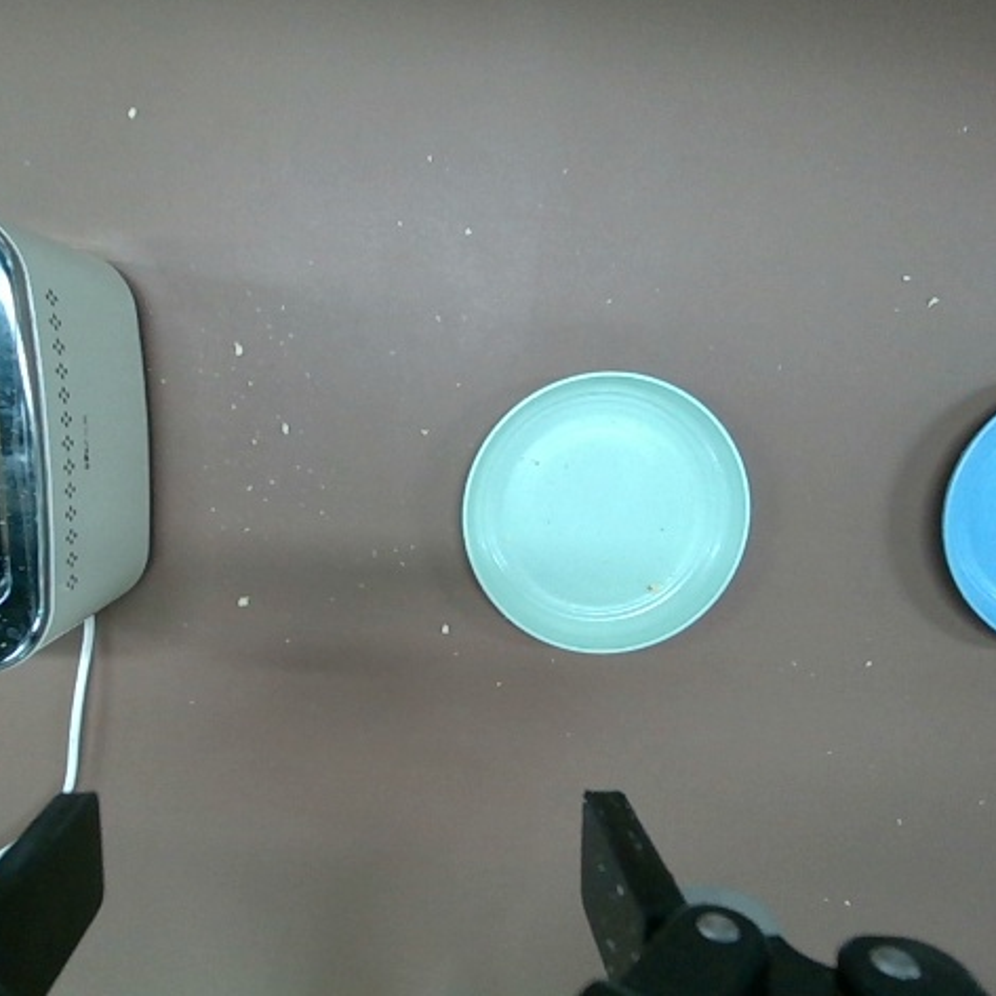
1. Along the gripper's pointing direction, would the toaster located at x=85, y=460 lie beyond a 20 cm advance? Answer yes or no.
Yes
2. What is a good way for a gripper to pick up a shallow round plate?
Grip it gently by the rim.
3. For the gripper to line up with the toaster located at x=85, y=460, what vertical move in the tool frame is needed in cm? Answer in a sentence.
Offset is 5.8 cm up.
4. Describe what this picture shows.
A pale green plate sits on a crumb-strewn brown surface between a toaster on the left and a partly visible blue round dish on the right, with black gripper fingers at the bottom.
5. What left-right shift would put the TCP in line with the toaster located at x=85, y=460 in cm? Tell me briefly.
Just about 17.1 cm to the left.
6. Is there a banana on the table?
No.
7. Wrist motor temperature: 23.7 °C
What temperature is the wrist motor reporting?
23.7 °C
